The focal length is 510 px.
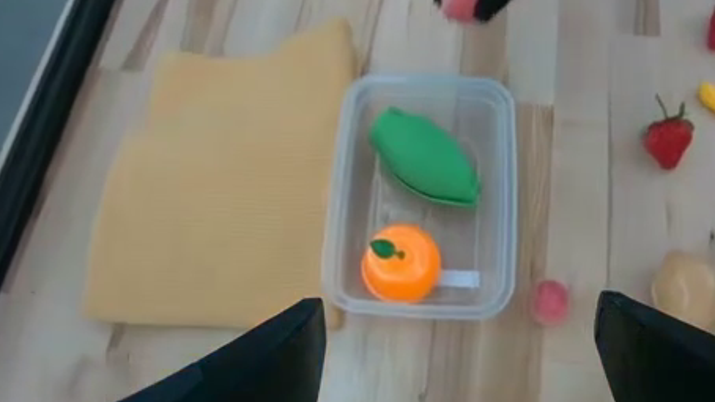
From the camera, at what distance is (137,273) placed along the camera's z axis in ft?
1.219

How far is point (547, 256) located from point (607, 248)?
0.045m

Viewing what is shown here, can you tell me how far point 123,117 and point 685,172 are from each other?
0.459 metres

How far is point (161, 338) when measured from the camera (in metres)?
0.376

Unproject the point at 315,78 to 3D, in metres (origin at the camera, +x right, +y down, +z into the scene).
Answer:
(-0.030, -0.092, 0.394)

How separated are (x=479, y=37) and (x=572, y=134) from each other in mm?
120

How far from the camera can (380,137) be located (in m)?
0.367

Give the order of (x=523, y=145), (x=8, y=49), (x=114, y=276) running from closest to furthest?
(x=114, y=276), (x=523, y=145), (x=8, y=49)

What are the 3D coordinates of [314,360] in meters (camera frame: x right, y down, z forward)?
(-0.008, 0.030, 0.096)

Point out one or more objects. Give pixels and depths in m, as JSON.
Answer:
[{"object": "orange fruit", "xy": [402, 268], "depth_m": 0.323}]

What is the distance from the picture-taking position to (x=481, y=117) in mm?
390

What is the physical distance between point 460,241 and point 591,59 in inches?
7.84

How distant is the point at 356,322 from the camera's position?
1.187ft

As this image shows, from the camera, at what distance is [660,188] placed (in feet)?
1.211

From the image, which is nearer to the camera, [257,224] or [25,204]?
[257,224]

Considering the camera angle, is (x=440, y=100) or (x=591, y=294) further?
(x=440, y=100)

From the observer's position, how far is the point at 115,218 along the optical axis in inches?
15.01

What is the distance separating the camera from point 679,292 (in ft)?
1.010
